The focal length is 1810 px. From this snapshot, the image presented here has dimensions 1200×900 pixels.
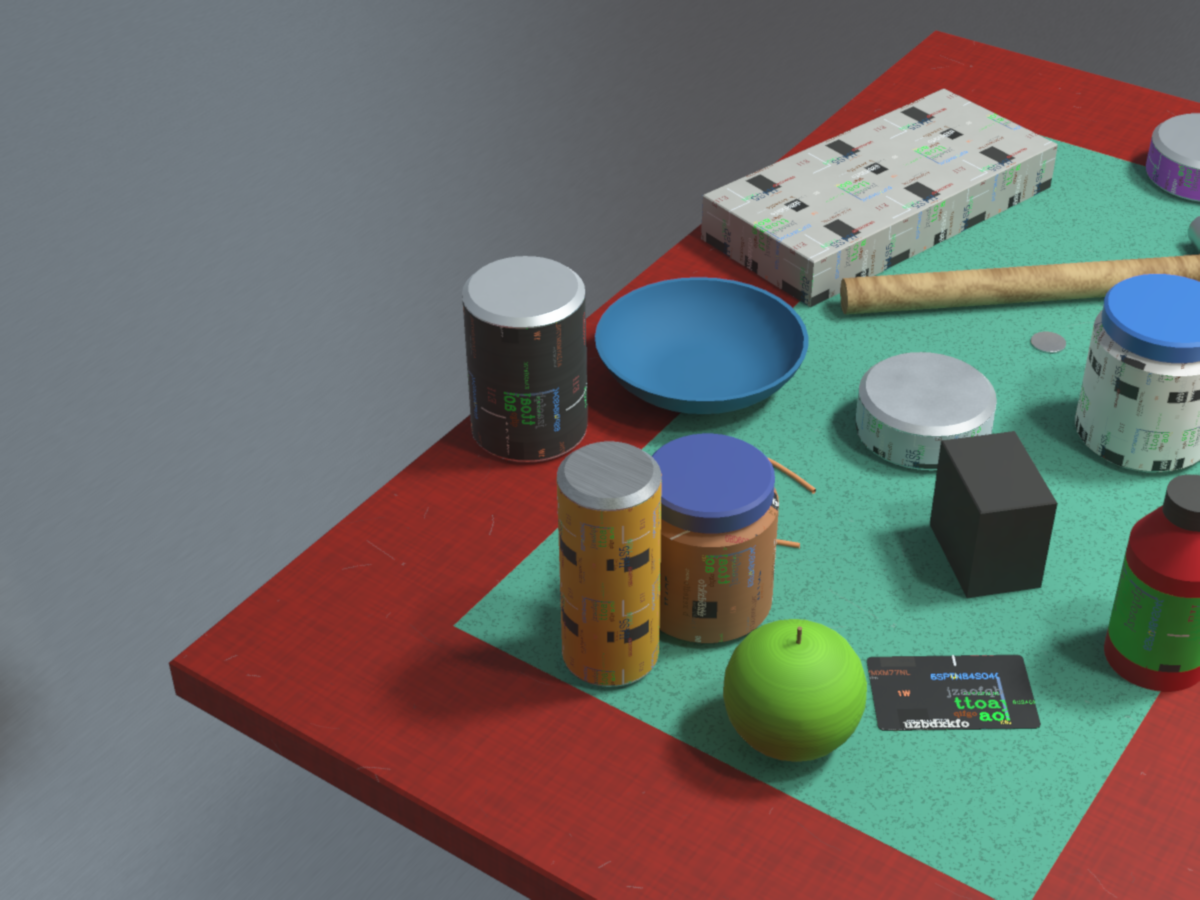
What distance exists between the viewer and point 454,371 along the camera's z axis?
2388 millimetres

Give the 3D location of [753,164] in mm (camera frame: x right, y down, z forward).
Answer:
(237, -440, 2798)

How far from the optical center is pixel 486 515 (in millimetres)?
1093

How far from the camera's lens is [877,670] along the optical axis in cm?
98.8

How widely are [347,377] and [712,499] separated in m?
1.484

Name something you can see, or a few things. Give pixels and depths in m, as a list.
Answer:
- box [992, 514]: 0.994 m
- jar [715, 537]: 0.955 m

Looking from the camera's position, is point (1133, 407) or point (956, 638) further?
point (1133, 407)

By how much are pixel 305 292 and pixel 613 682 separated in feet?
5.424

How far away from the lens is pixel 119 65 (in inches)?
121.12

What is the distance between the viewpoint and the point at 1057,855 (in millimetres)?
891

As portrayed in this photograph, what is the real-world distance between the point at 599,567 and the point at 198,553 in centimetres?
128.3

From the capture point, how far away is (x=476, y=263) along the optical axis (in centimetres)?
258.9

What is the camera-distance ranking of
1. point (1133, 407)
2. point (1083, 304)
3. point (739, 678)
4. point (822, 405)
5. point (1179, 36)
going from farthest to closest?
point (1179, 36) → point (1083, 304) → point (822, 405) → point (1133, 407) → point (739, 678)

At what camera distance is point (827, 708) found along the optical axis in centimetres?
89.9

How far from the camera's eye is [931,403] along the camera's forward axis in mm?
1117

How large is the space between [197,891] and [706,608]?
94.0 cm

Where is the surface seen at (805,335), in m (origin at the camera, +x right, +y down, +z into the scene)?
(0.133, -0.074, 1.177)

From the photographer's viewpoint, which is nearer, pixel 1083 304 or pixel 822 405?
pixel 822 405
